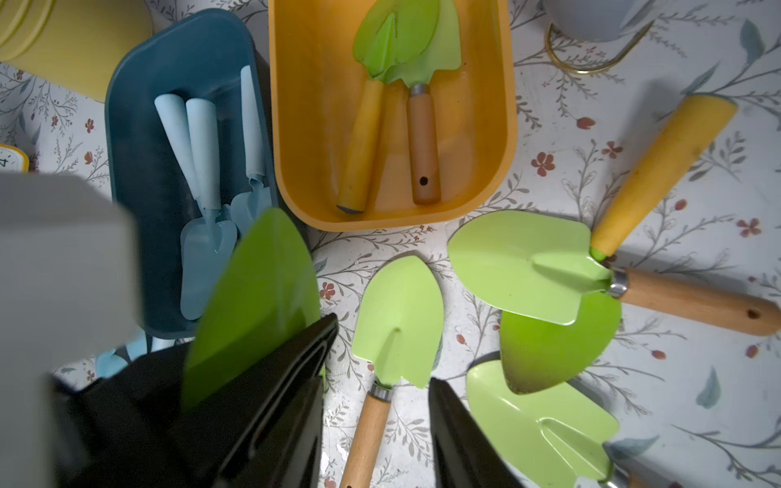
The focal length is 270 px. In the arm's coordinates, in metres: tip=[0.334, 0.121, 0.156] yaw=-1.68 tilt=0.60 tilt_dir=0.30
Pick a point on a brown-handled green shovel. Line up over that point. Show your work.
Brown-handled green shovel: at (398, 321)
Where the gripper would land: (425, 318)
Offset right in the picture ≈ -0.025 m
Offset up in the picture ≈ -0.004 m
Picture right, in the arm's axes = (cos(yaw), sin(yaw)) = (cos(-1.68), sin(-1.68)) = (-0.109, -0.994)
Picture up, in the arm's axes = (-sin(yaw), cos(yaw)) = (0.994, -0.109)
Move = offset right × picture right + offset up × picture up = -0.025 × (-0.109, -0.994) + (-0.004) × (0.994, -0.109) = (-0.001, 0.025) m
Target = tip + move = (0.334, 0.121) + (-0.001, 0.025) = (0.333, 0.146) m
Distance to move = √((-0.001)² + 0.025²) = 0.025 m
Already lined up (within 0.02 m)? 0.025 ≥ 0.02, so no
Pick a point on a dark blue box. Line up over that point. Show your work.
Dark blue box: at (140, 127)
Where the gripper would land: (425, 318)
Offset right in the picture ≈ -0.278 m
Offset up in the picture ≈ 0.168 m
Picture right, in the arm's axes = (cos(yaw), sin(yaw)) = (cos(-1.68), sin(-1.68)) = (-0.109, -0.994)
Picture up, in the arm's axes = (-sin(yaw), cos(yaw)) = (0.994, -0.109)
Move = offset right × picture right + offset up × picture up = -0.278 × (-0.109, -0.994) + 0.168 × (0.994, -0.109) = (0.197, 0.258) m
Target = tip + move = (0.334, 0.121) + (0.197, 0.258) = (0.531, 0.379) m
Distance to move = √(0.197² + 0.258²) = 0.325 m
Already lined up (within 0.02 m)? 0.325 ≥ 0.02, so no
